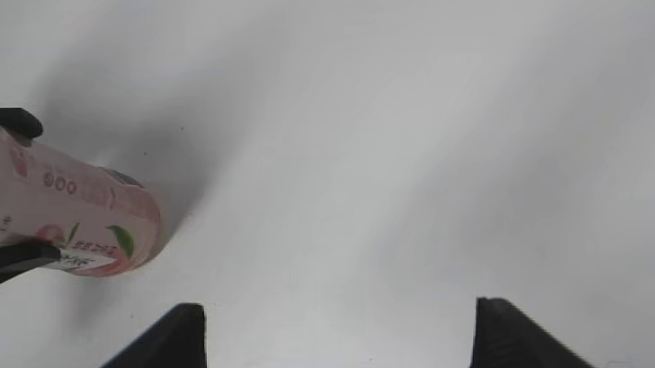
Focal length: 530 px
Is the bottle @ <56, 199> sitting left or right of the fingertips? left
How far in front of the end effector tip, along its axis, is the bottle @ <56, 199> (centimeters)? Roughly is fine. Spell it out. twelve centimetres
